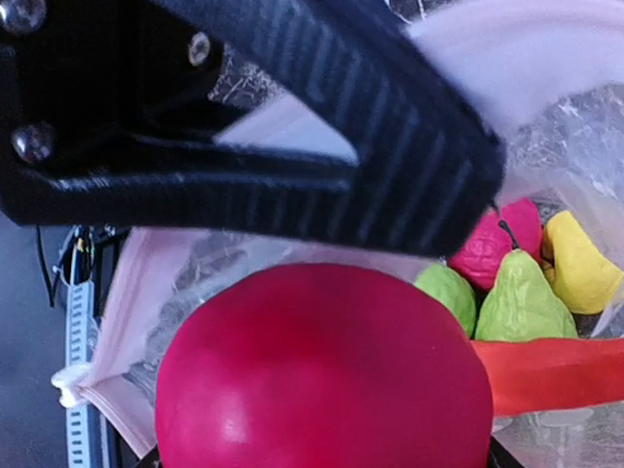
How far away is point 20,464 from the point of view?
16.23 inches

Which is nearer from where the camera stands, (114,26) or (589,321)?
(114,26)

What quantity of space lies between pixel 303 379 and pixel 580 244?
25.4cm

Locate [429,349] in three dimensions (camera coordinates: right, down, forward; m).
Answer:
(0.022, 0.021, 0.077)

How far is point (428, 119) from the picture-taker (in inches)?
1.58

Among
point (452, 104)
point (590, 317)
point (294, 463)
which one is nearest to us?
point (452, 104)

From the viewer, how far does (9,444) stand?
43.4 centimetres

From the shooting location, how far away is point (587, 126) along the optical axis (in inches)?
13.27

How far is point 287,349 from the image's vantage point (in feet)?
0.230

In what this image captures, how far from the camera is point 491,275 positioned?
0.268 metres

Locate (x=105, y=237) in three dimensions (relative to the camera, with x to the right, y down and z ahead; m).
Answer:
(-0.255, 0.004, 0.498)

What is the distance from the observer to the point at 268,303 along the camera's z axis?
3.04 inches

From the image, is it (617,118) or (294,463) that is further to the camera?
(617,118)

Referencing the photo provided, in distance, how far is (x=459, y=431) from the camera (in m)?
0.072

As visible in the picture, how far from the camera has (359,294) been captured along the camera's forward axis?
80 mm

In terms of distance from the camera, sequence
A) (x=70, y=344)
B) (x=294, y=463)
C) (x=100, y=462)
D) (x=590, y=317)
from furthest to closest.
(x=70, y=344), (x=100, y=462), (x=590, y=317), (x=294, y=463)

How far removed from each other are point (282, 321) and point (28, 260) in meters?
0.643

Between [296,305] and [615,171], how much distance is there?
1.182 ft

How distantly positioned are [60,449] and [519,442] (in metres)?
0.469

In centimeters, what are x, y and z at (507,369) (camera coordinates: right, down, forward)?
(8.4, 5.8, 16.7)

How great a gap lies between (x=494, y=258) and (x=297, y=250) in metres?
0.211

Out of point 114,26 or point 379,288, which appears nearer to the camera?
point 114,26

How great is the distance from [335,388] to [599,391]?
143 mm
